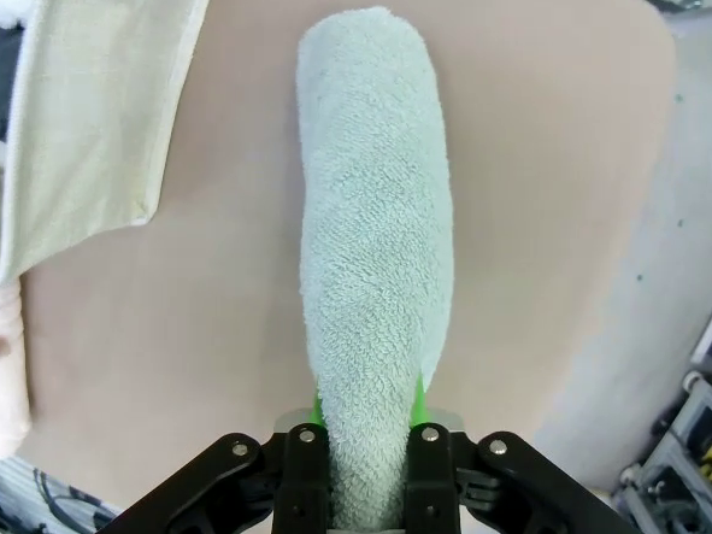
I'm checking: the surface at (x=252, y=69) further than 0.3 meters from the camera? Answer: Nope.
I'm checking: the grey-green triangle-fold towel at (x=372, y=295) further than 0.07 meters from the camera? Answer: Yep.
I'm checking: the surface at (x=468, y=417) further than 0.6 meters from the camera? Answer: Nope.
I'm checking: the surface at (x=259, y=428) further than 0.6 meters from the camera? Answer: Nope.
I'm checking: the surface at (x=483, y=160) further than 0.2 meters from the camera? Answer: Yep.
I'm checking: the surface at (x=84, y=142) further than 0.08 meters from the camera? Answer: Yep.
